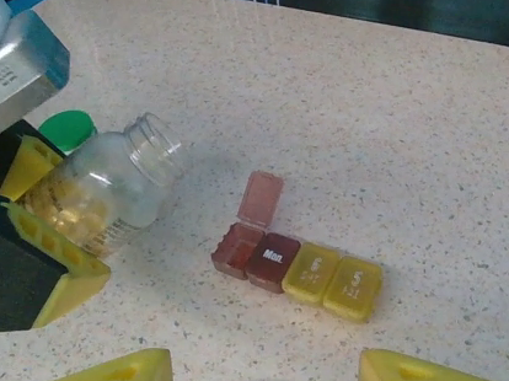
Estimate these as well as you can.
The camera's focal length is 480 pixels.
[request] Switching sharp focus from the cap at (68,128) to the bottle at (108,189), should the focus distance move nearer or farther? Format: JSON
[reply] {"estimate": "nearer"}
[request] If something struck the bottle at (108,189) on its right as seen in the photo, would the bottle at (108,189) move toward the edge or the middle of the frame? Format: JSON
[reply] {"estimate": "the edge"}
